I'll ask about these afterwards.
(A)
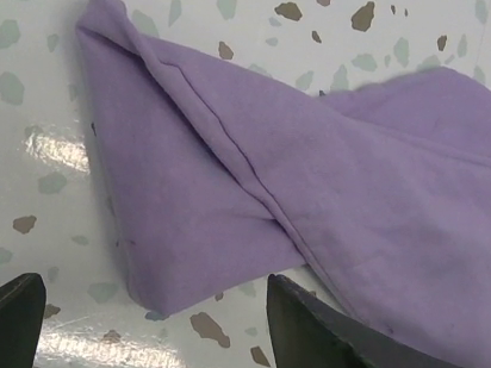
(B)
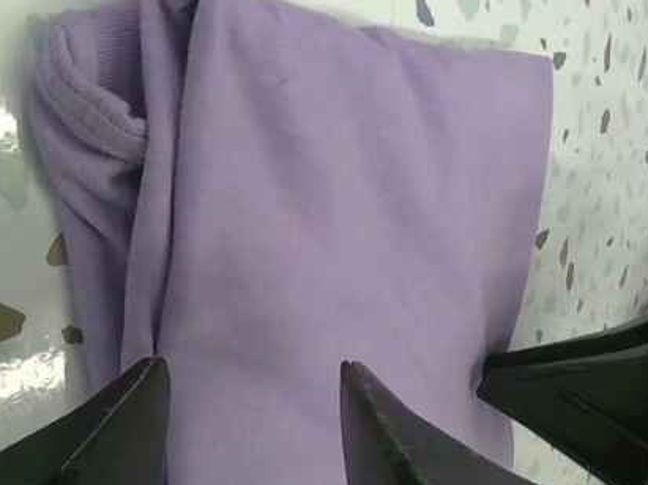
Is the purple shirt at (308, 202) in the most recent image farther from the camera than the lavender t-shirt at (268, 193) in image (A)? No
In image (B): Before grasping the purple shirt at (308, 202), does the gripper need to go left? No
